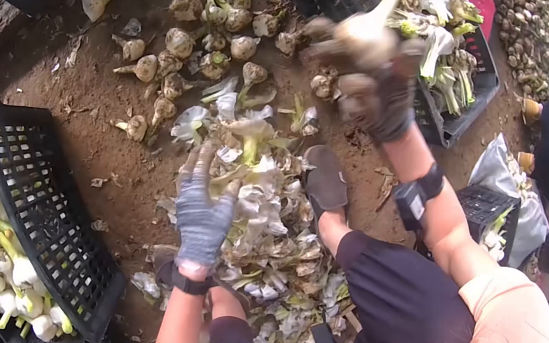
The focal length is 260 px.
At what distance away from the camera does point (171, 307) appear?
0.996 feet

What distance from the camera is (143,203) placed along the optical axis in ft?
1.57

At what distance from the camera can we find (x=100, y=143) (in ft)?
1.45

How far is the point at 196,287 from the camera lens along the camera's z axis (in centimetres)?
31.0

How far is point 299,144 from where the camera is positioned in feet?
1.77

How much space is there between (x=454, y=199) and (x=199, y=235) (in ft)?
1.17

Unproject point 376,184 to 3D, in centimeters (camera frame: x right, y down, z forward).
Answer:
(25.7, 3.3, 61.5)

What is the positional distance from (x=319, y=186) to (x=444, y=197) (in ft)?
0.85

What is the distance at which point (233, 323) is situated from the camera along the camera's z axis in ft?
1.38

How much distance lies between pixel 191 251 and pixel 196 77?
34.0 centimetres

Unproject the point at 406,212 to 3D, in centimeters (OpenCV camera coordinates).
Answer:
(16.9, 5.1, 29.6)

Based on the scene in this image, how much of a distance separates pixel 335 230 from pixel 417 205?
0.698 feet

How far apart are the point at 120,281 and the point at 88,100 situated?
0.39 m

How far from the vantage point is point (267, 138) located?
47.3 cm

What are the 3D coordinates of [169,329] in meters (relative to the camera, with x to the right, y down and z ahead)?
(-0.141, 0.224, 0.292)

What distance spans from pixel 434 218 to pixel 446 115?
0.23 m

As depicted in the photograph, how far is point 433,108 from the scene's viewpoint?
343 millimetres

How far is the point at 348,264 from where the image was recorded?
0.38 meters
